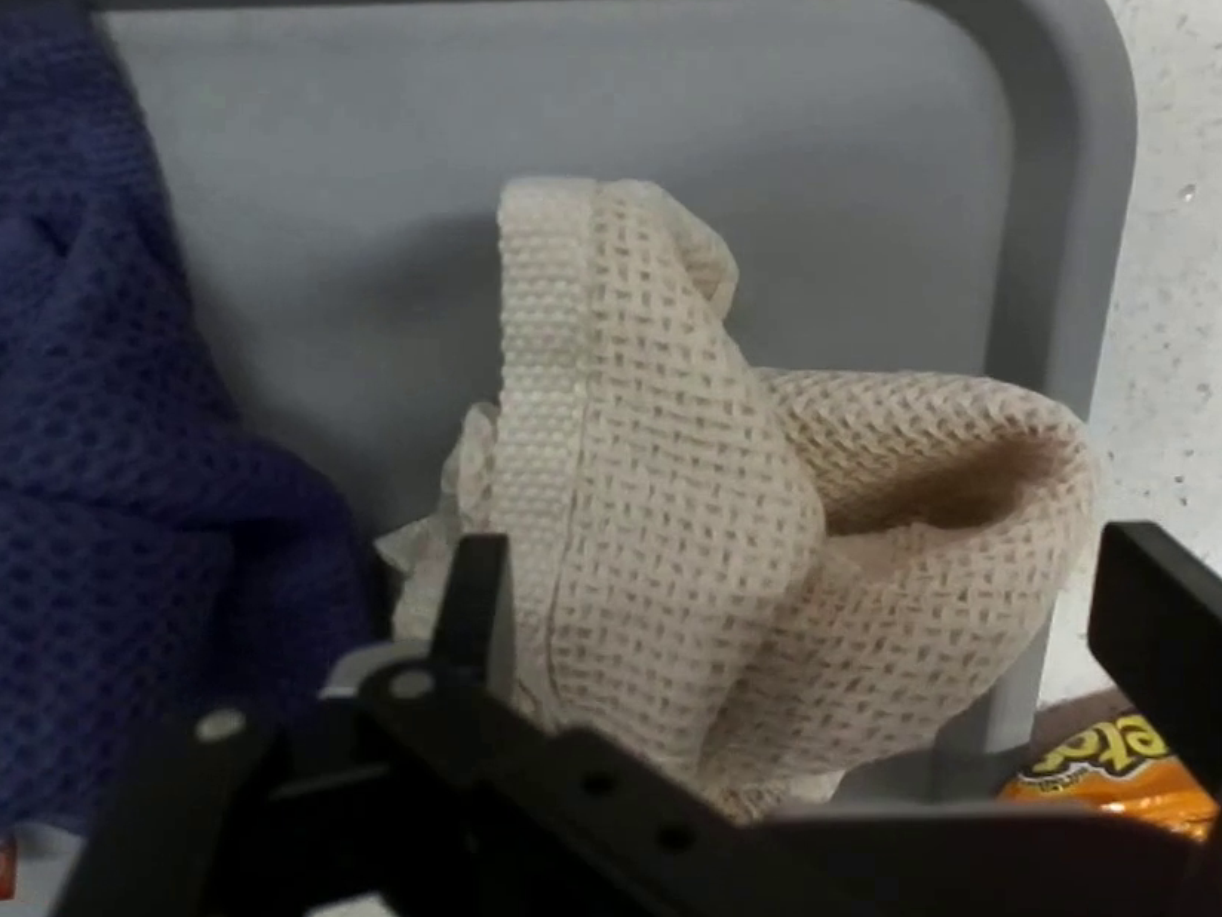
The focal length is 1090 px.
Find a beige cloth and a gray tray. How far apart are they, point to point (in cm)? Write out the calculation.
Beige cloth: at (798, 533), depth ≈ 19.3 cm
Gray tray: at (857, 85), depth ≈ 23.1 cm
Offset in the image plane ≈ 9.5 cm
Depth offset = 23.1 - 19.3 = 3.8 cm
Total distance = √(offset in the image plane² + depth offset²) = √(9.5² + 3.8²) = 10.2 cm
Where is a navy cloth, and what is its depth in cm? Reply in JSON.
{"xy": [60, 563], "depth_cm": 19.0}
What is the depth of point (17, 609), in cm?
18.6
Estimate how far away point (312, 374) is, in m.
0.26
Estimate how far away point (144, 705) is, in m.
0.20
